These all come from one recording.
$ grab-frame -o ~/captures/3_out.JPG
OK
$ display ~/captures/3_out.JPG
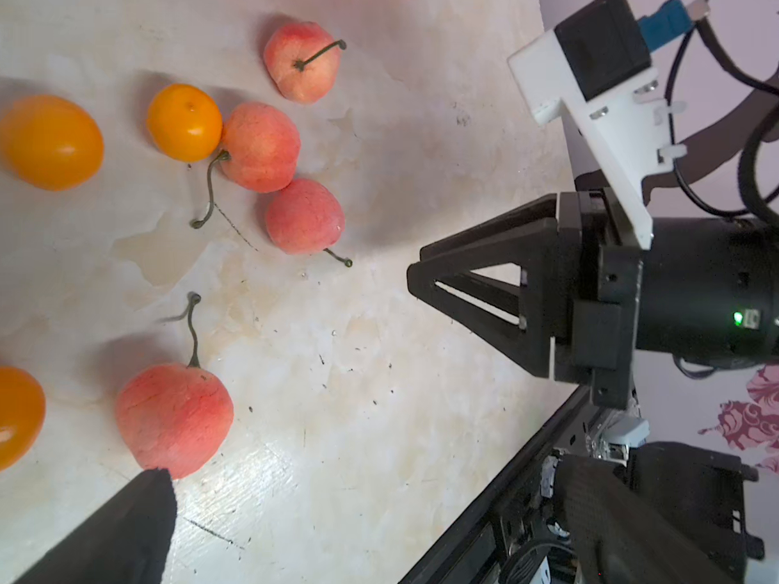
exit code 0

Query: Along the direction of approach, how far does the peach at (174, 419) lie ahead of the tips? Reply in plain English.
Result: 5.4 centimeters forward.
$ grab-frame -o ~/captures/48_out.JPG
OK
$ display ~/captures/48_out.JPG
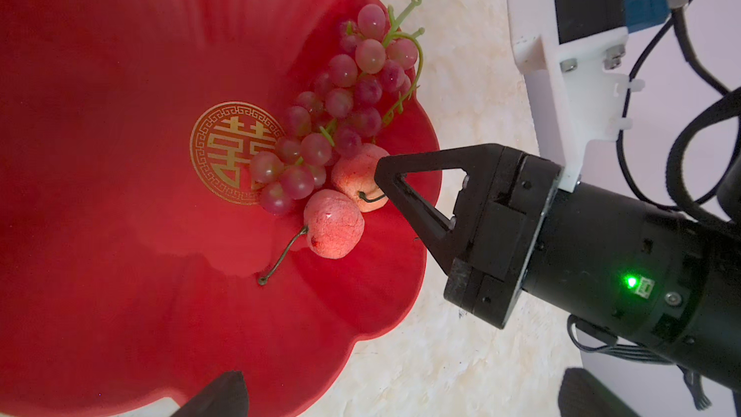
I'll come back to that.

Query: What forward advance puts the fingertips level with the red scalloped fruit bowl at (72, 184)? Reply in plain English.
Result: Approximately 6.9 centimeters.
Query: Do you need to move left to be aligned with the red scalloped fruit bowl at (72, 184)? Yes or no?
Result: yes
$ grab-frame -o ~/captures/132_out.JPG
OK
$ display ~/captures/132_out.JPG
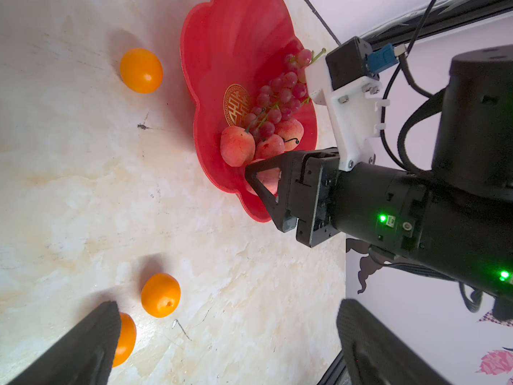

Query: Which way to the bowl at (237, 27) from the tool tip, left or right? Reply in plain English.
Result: Should be right.
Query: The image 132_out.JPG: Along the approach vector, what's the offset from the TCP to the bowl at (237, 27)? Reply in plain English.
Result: Roughly 27.0 centimeters ahead of the tips.
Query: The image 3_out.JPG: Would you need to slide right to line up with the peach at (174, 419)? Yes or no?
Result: no
